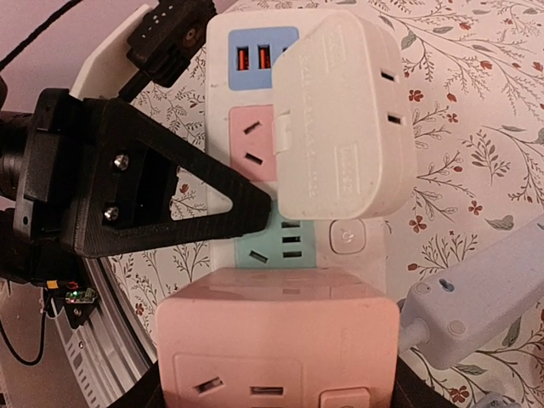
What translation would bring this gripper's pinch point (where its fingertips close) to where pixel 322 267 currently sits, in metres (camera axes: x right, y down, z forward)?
(0.020, -0.025, 0.030)

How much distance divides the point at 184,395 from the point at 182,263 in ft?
0.801

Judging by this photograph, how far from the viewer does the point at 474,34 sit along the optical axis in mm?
256

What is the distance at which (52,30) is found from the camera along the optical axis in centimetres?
31.6

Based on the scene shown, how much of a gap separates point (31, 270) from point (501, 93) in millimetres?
601

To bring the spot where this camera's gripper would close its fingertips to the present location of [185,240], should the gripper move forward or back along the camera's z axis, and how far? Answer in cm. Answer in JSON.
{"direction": "forward", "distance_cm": 2.2}

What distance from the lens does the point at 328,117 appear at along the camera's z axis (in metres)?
0.087

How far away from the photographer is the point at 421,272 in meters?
0.206

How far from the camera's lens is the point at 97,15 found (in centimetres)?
35.5

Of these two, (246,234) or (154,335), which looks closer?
(246,234)

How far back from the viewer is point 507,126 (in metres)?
0.212

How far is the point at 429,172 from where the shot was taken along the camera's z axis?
9.06 inches

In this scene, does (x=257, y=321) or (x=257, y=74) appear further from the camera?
(x=257, y=74)

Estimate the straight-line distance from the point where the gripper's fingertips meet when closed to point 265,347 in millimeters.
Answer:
39

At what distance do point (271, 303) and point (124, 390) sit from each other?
12.92 inches

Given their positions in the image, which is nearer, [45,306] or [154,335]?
[154,335]

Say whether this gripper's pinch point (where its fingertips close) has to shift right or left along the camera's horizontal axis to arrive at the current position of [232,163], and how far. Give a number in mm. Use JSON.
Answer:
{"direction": "left", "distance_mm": 19}

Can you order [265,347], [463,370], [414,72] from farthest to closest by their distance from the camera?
[414,72] → [463,370] → [265,347]

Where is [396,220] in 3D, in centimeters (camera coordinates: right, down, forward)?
(10.3, 1.5, 22.8)

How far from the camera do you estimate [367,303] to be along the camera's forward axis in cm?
6.1

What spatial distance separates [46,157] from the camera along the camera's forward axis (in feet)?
0.284

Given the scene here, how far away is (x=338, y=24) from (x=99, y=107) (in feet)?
0.317

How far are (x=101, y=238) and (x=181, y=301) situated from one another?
6.3 cm

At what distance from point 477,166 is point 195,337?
260 millimetres

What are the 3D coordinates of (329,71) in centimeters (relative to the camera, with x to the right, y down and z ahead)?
(1.8, -4.1, 8.4)

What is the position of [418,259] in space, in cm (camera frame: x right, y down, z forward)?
(11.7, 4.6, 21.0)

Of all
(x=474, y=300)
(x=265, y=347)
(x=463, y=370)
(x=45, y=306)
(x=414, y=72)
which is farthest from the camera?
(x=45, y=306)
